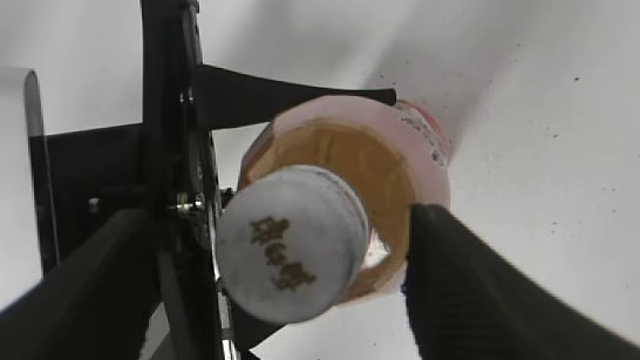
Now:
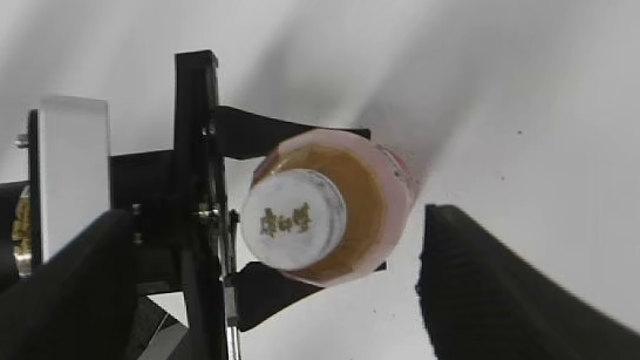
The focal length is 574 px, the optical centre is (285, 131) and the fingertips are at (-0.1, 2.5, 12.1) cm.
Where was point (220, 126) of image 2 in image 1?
[201, 91]
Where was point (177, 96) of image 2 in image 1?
[145, 54]
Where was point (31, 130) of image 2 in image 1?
out of view
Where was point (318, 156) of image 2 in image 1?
[325, 140]
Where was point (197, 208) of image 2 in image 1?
[175, 200]
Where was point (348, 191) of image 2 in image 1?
[366, 193]
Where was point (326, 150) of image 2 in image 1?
[337, 129]
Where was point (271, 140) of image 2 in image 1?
[270, 106]
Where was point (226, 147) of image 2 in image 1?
[210, 118]
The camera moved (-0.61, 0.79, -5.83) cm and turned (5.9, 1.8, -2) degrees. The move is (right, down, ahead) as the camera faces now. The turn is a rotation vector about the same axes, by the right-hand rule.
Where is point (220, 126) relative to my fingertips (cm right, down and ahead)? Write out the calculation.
In image 1: (201, 91)
Lens distortion: small
With the camera's turn undone = (201, 91) rotated by (-5.9, -1.8, 2) degrees = (183, 147)
Disparity in x = 183 − 220 = -37 px
Pixels from centre = 183 − 285 = -102 px
Depth = (focal length × move right − pixels from centre × move ahead) / disparity = (574 × (-0.61) − (-102) × (-5.83)) / (-37) = (-350.14 − 594.66) / (-37) = -944.8 / (-37) = 25.5 cm
Right of the camera = (x − centre x) × depth / focal length = (220 − 285) × 25.5 / 574 = -2.9 cm
Down from the camera = (y − centre y) × depth / focal length = (126 − 131) × 25.5 / 574 = -0.2 cm
From the fingertips = (right, down, depth) − fingertips = (-2.9, -0.2, 25.5) − (-0.1, 2.5, 12.1) = (-2.8, -2.7, 13.4) cm
Would closing now pinch that exact spot? no
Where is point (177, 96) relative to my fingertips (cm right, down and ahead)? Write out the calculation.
In image 1: (145, 54)
Lens distortion: small
With the camera's turn undone = (145, 54) rotated by (-5.9, -1.8, 2) degrees = (129, 108)
Disparity in x = 129 − 177 = -48 px
Pixels from centre = 129 − 285 = -156 px
Depth = (focal length × move right − pixels from centre × move ahead) / disparity = (574 × (-0.61) − (-156) × (-5.83)) / (-48) = (-350.14 − 909.48) / (-48) = -1259.62 / (-48) = 26.2 cm
Right of the camera = (x − centre x) × depth / focal length = (177 − 285) × 26.2 / 574 = -4.9 cm
Down from the camera = (y − centre y) × depth / focal length = (96 − 131) × 26.2 / 574 = -1.6 cm
From the fingertips = (right, down, depth) − fingertips = (-4.9, -1.6, 26.2) − (-0.1, 2.5, 12.1) = (-4.8, -4.1, 14.1) cm
Would closing now pinch that exact spot? no
